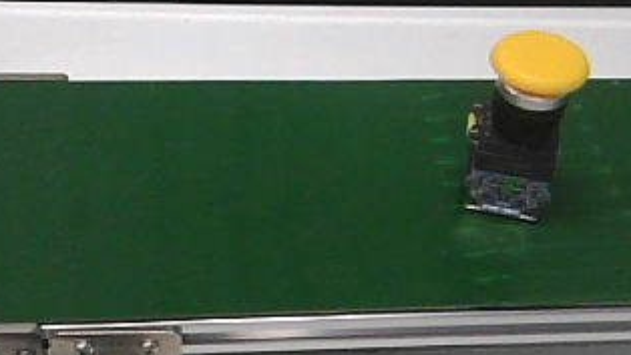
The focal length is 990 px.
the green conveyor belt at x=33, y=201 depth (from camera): 42 cm.
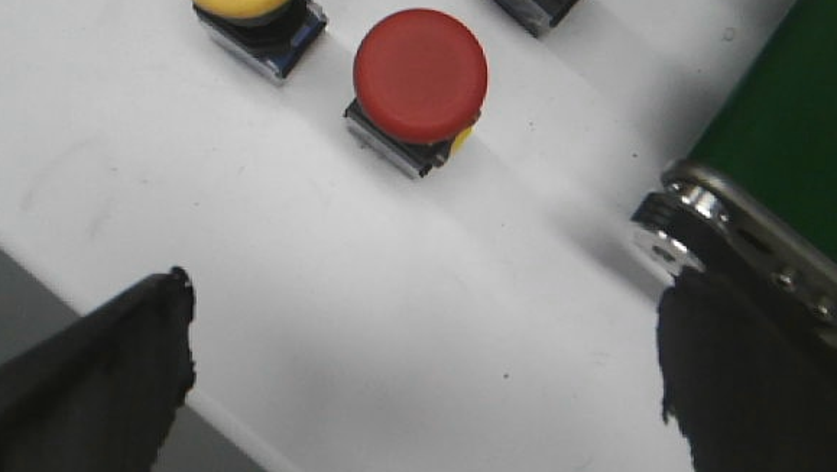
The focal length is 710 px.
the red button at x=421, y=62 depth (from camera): 20 cm.
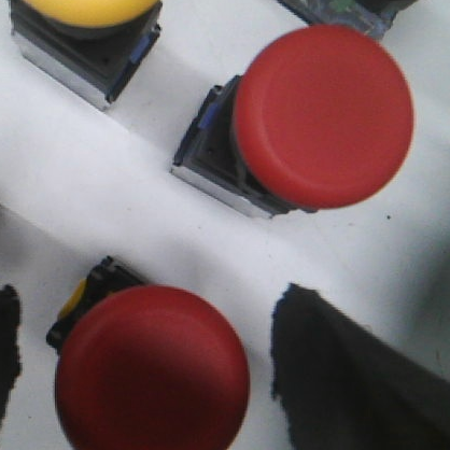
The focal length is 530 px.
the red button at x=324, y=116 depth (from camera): 11 cm.
